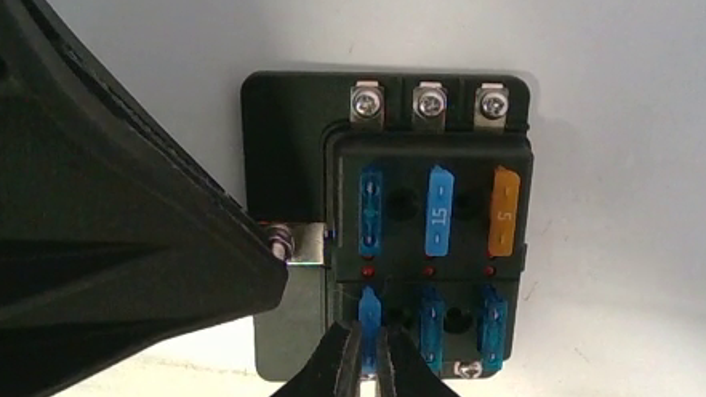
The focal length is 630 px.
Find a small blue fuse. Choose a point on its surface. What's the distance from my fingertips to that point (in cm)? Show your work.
Where the fingertips would meet: pixel (355, 336), depth ~ 14.9 cm
Small blue fuse: pixel (369, 176), depth ~ 14.9 cm
Forward = object depth - fingertip depth = 14.9 - 14.9 = 0.0 cm
Right of the fingertips ~ 0.3 cm
Down from the fingertips ~ -3.8 cm
Straight-line distance = sqrt(forward**2 + right**2 + down**2) = sqrt(0.0**2 + 0.3**2 + (-3.8)**2) = 3.8 cm
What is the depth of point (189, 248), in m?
0.120
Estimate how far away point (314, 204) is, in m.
0.164
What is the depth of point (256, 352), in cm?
18.4
